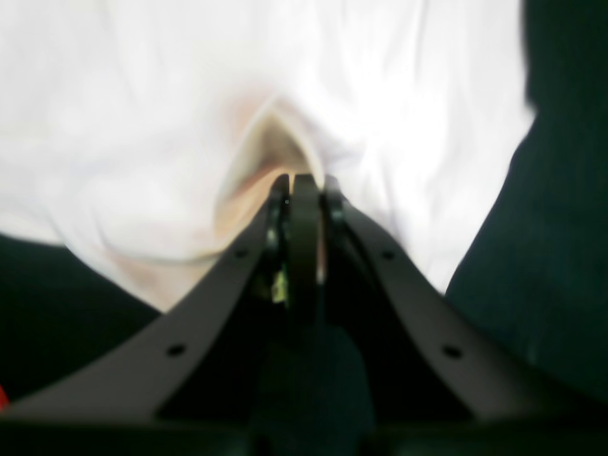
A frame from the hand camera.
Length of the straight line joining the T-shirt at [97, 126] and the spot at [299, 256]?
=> 167 mm
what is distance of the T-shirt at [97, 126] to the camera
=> 197 mm
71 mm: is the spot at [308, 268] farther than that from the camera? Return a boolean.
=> True
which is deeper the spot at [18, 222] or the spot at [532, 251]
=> The spot at [18, 222]
